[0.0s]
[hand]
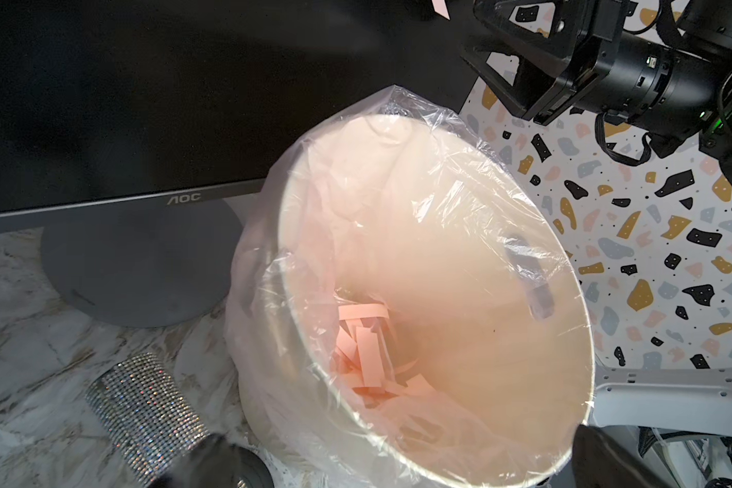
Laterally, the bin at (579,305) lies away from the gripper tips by 15 cm to the right.
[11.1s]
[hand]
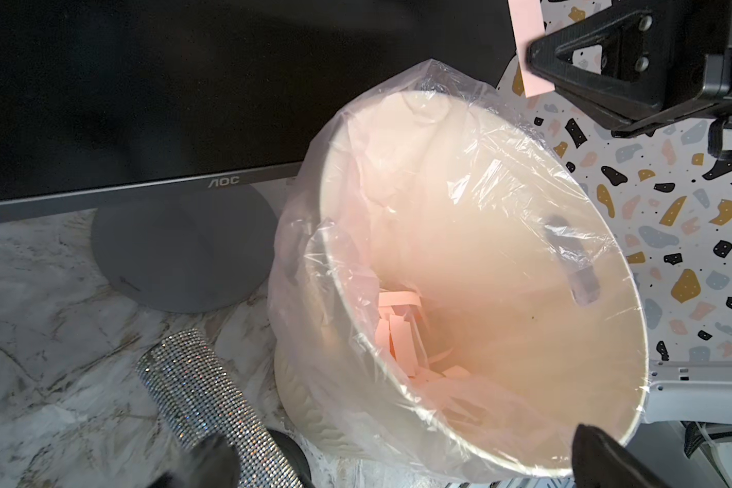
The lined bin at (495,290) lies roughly 29 cm from the fingertips.
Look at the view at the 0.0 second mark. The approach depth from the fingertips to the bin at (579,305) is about 19 cm.
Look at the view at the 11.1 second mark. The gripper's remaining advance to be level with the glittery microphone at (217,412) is 7 cm.
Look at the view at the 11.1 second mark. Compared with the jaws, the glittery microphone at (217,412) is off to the left.
